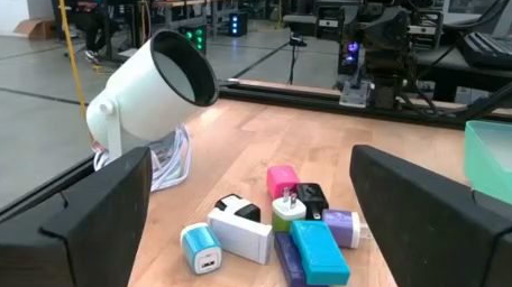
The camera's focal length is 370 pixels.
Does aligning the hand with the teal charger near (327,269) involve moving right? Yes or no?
yes
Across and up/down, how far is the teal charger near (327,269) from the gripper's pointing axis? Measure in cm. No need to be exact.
8 cm right, 18 cm down
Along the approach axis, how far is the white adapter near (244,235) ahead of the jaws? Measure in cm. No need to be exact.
roughly 18 cm
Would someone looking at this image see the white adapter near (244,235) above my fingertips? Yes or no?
no
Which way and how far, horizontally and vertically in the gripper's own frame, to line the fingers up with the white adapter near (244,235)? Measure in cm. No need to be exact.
2 cm right, 19 cm down
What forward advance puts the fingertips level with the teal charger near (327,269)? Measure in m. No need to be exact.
roughly 0.13 m
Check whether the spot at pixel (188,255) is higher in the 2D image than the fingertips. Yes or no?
no
